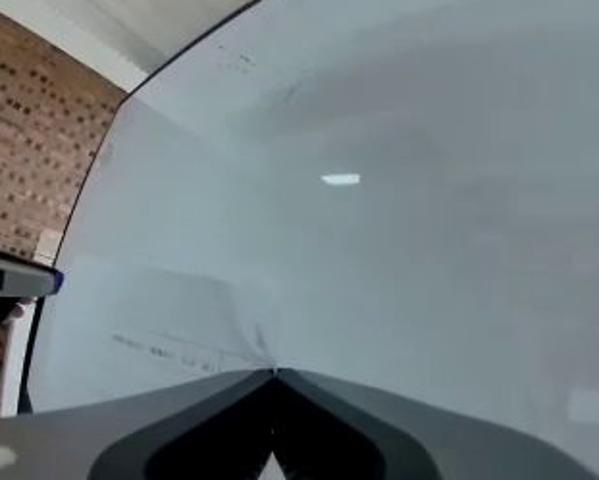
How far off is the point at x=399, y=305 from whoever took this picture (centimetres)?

13.8 cm

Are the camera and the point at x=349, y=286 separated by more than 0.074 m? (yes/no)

yes

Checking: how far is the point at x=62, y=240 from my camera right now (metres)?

0.625 m

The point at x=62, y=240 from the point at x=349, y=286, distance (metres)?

0.799 m

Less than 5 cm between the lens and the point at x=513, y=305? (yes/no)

no

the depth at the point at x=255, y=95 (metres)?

0.277 m

